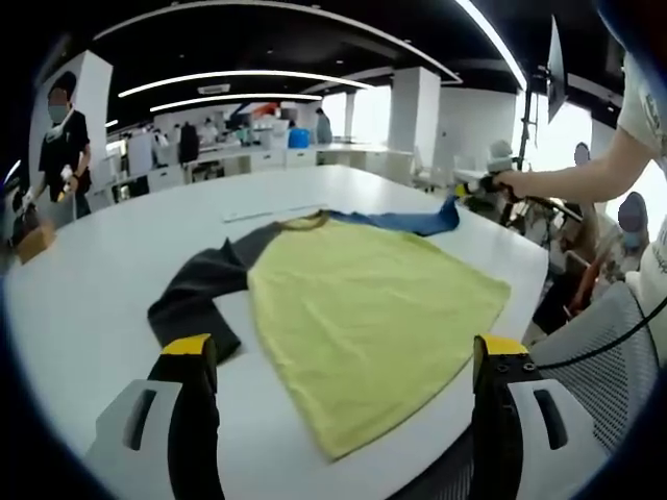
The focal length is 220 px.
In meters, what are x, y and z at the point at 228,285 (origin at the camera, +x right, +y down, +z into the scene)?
(-0.163, 0.057, 0.283)

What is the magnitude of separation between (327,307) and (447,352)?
154 millimetres

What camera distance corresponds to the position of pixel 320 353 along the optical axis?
20.6 centimetres

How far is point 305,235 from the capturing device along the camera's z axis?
0.42 m

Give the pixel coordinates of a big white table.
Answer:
[94,314]

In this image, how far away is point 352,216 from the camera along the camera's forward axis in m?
0.52

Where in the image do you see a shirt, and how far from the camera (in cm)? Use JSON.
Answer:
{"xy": [364, 314], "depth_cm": 26.0}

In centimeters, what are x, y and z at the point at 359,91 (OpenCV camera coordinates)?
(42.7, -412.4, 483.3)

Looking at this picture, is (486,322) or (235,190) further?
(235,190)

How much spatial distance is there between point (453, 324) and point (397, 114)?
14.600 ft

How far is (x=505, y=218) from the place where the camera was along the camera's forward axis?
80.4cm

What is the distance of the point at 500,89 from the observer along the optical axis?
2.61 m

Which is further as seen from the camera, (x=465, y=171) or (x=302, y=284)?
(x=465, y=171)

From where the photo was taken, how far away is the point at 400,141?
12.562 ft

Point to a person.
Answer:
(57, 140)

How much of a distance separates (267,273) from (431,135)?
4511mm

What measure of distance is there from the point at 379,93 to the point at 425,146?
78.75 inches

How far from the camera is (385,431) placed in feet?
0.44

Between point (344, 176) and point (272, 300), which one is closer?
point (272, 300)

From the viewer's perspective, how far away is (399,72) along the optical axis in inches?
128.36
